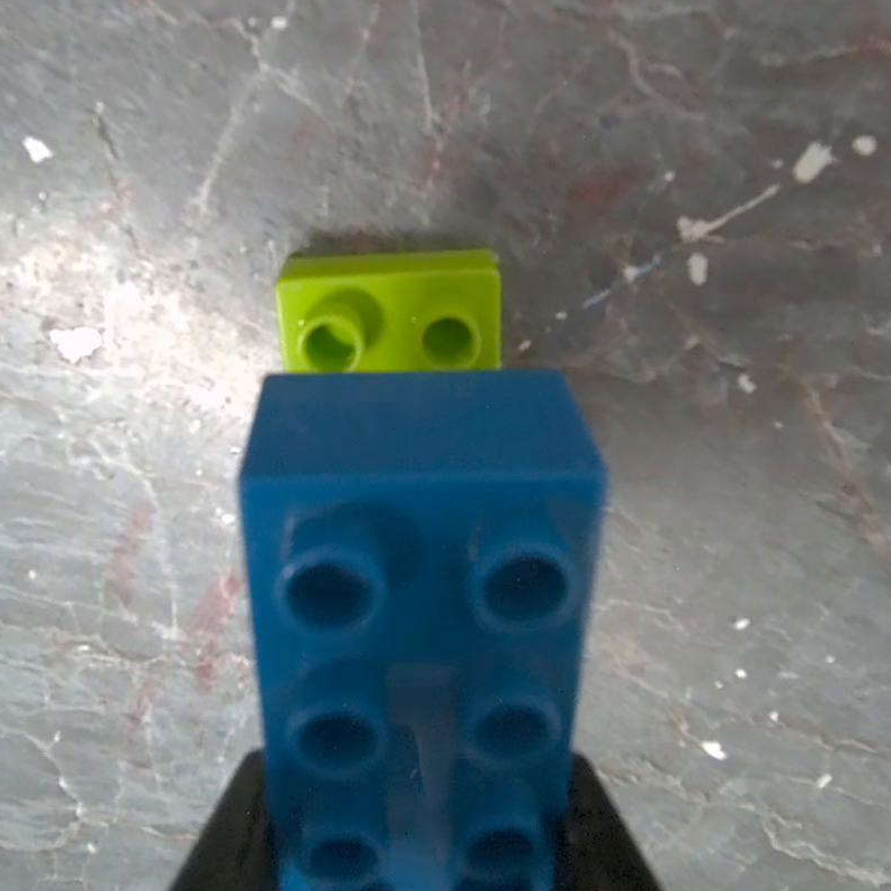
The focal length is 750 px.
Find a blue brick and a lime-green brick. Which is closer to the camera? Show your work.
Blue brick: at (426, 489), depth ≈ 6.5 cm
Lime-green brick: at (373, 312), depth ≈ 10.6 cm
Comparison: 6.5 < 10.6
Answer: blue brick
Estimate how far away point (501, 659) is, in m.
0.07
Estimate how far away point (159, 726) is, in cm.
15.1
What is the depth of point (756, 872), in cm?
17.2
